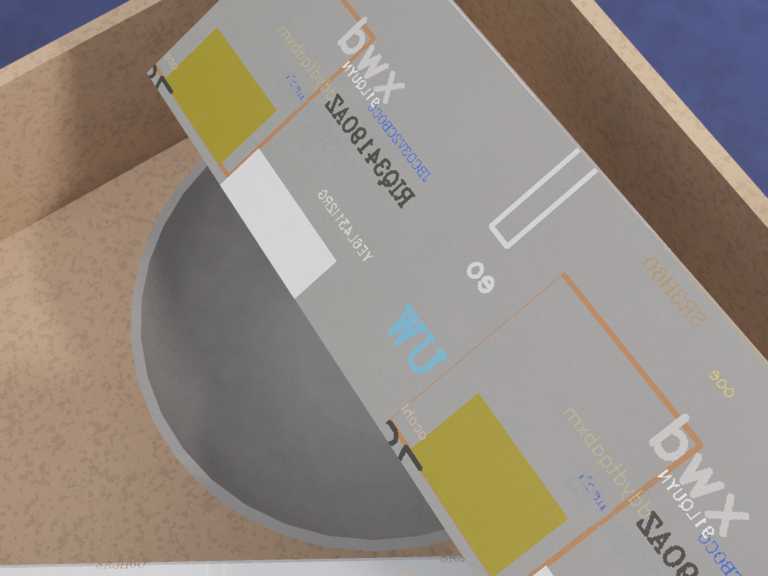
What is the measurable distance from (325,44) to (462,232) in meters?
0.060

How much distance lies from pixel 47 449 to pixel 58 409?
0.014m

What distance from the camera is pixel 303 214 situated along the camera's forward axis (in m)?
0.254

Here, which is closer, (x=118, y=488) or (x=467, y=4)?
(x=118, y=488)

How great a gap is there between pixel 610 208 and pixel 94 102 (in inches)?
7.96

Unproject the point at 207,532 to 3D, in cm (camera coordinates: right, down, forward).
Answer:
(-5.5, 7.6, 35.0)

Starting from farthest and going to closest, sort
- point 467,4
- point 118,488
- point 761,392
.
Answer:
1. point 467,4
2. point 118,488
3. point 761,392

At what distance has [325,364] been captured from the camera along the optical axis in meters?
0.364

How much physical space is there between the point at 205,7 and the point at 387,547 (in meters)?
0.177

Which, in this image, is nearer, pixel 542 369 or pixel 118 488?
pixel 542 369

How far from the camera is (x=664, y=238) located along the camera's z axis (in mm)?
362

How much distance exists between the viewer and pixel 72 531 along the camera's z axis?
35.3cm

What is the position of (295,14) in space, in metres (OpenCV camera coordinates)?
(-0.021, -0.065, 0.266)

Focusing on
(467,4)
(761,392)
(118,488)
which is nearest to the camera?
(761,392)

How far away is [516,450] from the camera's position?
0.220 m

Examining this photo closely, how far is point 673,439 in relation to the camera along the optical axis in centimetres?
20.7

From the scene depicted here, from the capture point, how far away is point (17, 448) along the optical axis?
1.197ft

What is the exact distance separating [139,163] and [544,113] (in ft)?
0.686

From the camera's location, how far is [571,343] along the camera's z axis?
0.220 meters

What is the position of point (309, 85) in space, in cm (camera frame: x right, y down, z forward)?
(-1.7, -4.7, 26.0)

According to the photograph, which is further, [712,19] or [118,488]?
[712,19]

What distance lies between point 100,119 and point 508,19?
14.1cm

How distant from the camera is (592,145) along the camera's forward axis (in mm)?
375
